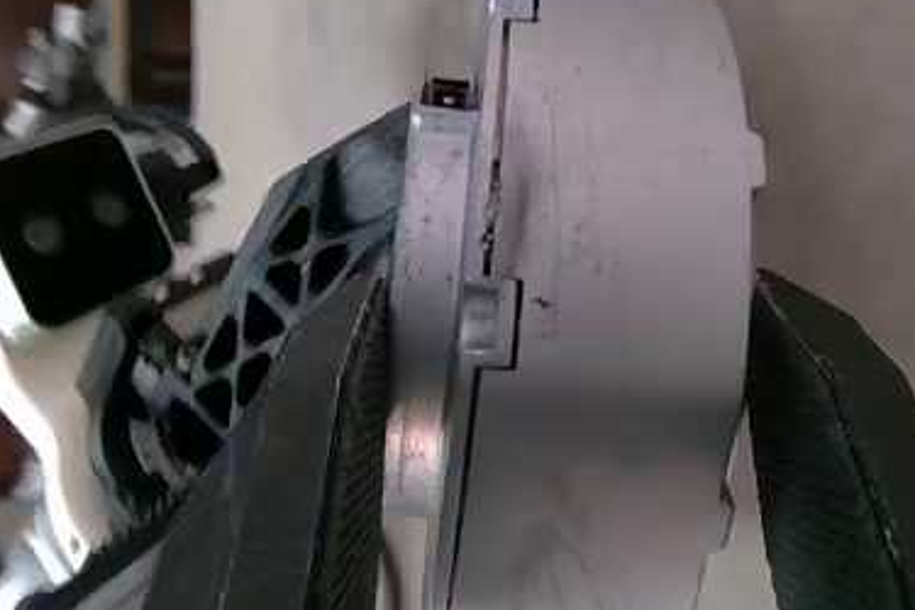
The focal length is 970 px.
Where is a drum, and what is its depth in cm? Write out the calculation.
Position in the image: (599, 262)
Edge pixels: (393, 313), (748, 342)
Span in pixels = sqrt((748 - 393)^2 + (342 - 313)^2) = 356 px
Actual span ≈ 3.3 cm
Depth = focal length * actual span / span in pixels = 970 * 3.3 / 356 = 9.0 cm
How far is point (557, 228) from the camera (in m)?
0.087
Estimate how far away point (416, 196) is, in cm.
9.6
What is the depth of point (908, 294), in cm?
13.4
